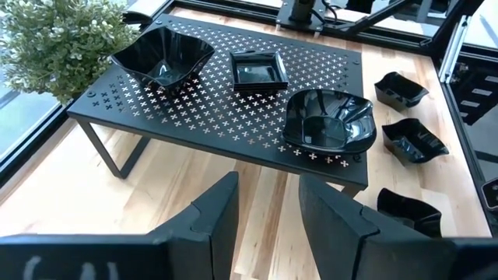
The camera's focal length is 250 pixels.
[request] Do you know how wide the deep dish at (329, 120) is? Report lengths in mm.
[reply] 87
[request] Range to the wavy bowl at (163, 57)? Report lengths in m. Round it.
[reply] 0.32
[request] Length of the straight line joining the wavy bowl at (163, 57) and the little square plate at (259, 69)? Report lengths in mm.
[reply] 127
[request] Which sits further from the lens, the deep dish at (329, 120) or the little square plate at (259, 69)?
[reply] little square plate
